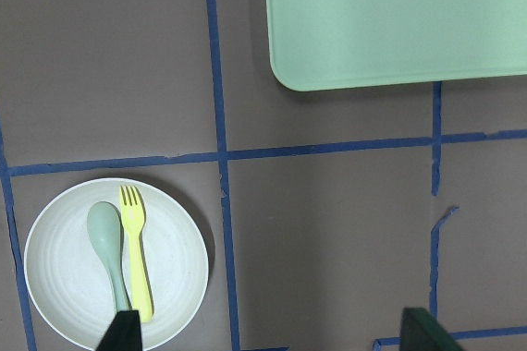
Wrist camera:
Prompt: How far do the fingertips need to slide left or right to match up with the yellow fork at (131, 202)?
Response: 138 mm left.

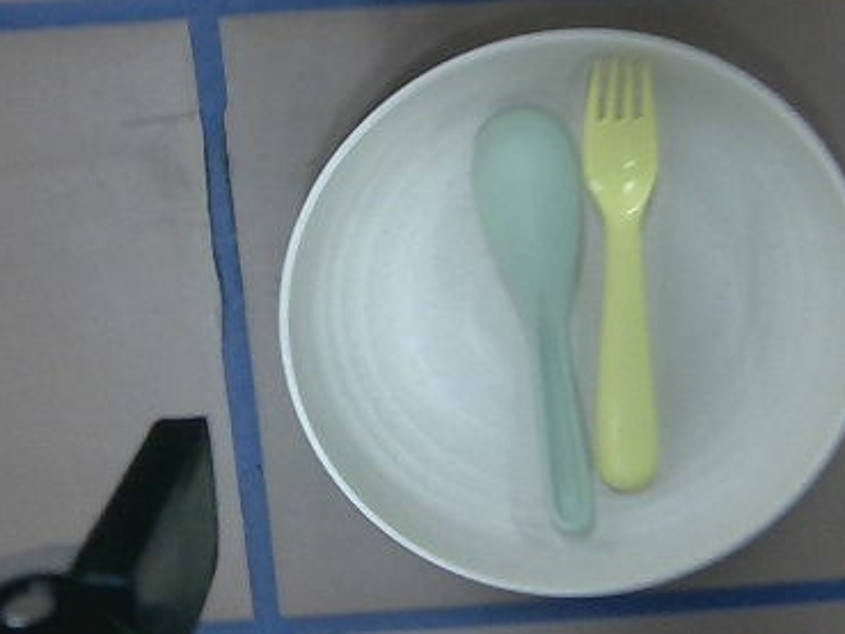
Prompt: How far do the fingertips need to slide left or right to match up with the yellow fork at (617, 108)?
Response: 39 mm right.

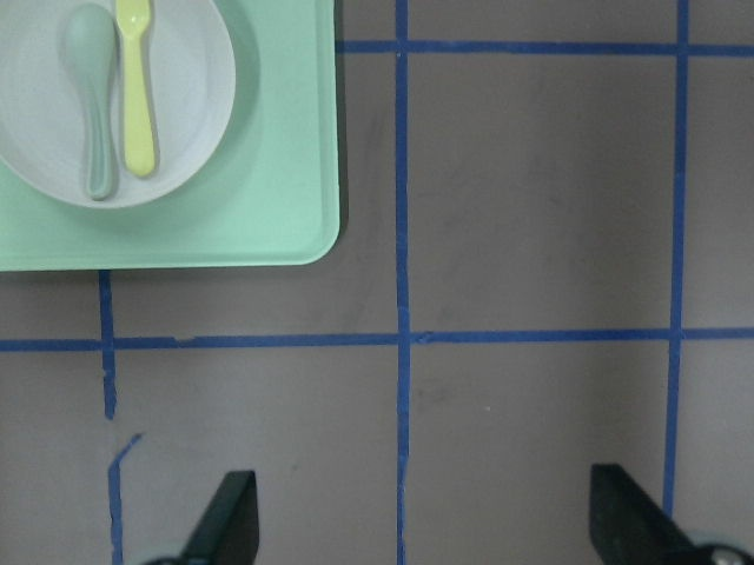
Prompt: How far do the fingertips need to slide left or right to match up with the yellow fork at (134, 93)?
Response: 206 mm left.

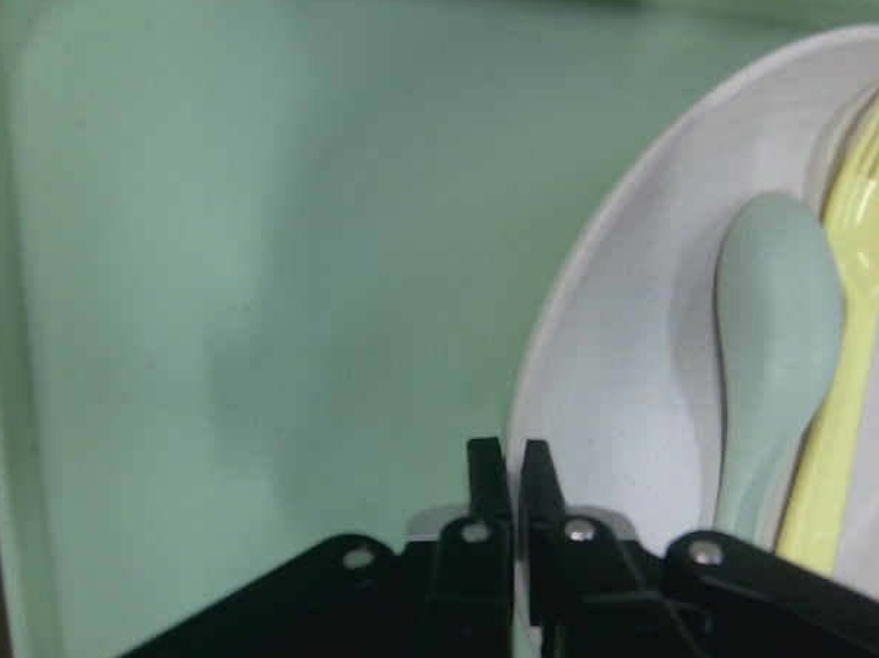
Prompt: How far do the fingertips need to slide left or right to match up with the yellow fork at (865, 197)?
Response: 105 mm right.

